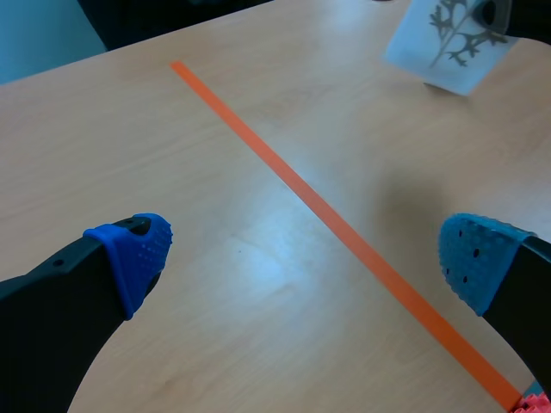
- Next: the spot at (x=295, y=356) or the spot at (x=262, y=224), which is closer to the camera?
- Closer: the spot at (x=295, y=356)
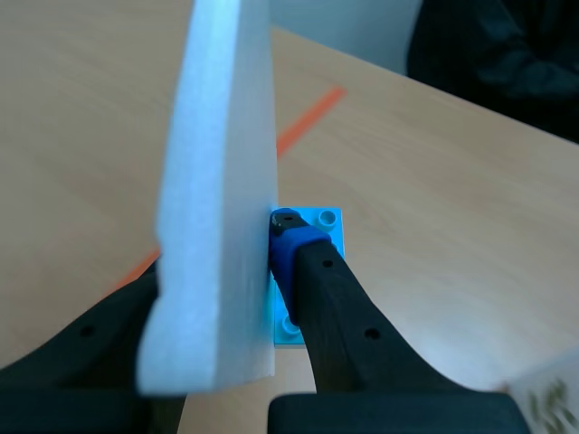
- Next: the spot at (x=73, y=260) or the spot at (x=387, y=127), which is closer to the camera?
- Closer: the spot at (x=73, y=260)
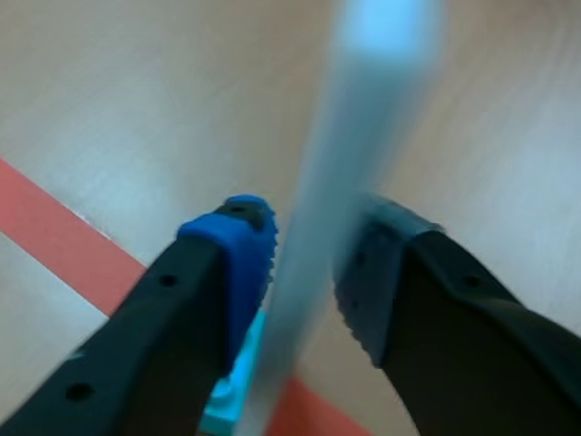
- Next: the spot at (x=297, y=181) or the spot at (x=281, y=403), which is closer to the camera?
- Closer: the spot at (x=281, y=403)
